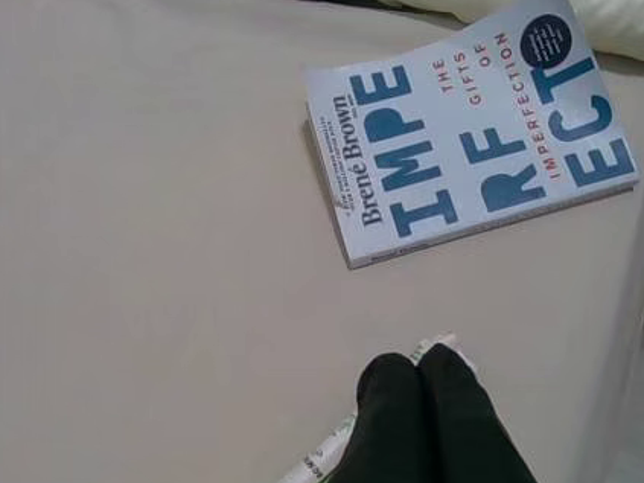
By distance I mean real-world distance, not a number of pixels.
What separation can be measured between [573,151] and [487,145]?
0.055 m

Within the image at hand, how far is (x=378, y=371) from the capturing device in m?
0.095

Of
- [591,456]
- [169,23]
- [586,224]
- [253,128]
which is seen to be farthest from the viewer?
[169,23]

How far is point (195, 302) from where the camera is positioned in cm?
39.1

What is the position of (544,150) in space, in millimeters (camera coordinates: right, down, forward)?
(146, -60, 399)

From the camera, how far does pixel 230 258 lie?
0.405 meters

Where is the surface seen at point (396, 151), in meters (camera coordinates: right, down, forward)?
(0.050, -0.058, 0.410)

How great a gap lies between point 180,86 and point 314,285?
0.713 feet

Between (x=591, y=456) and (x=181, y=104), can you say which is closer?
(x=591, y=456)

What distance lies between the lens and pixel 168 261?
412 mm

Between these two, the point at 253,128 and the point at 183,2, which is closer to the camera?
the point at 253,128

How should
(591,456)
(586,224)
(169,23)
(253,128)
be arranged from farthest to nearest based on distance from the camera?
1. (169,23)
2. (253,128)
3. (586,224)
4. (591,456)

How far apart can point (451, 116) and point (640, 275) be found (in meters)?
0.160

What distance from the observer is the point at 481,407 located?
80 millimetres

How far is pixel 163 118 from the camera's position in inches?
19.16

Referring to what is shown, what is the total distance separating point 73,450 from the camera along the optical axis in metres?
0.347

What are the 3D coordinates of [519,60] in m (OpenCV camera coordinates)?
(0.135, -0.123, 0.419)

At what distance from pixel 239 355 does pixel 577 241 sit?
0.220 meters

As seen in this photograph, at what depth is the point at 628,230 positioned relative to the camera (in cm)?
37.7

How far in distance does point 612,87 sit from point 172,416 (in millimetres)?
373

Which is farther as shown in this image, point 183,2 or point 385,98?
point 183,2

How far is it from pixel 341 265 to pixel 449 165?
97 millimetres

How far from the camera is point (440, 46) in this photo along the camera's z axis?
439 millimetres
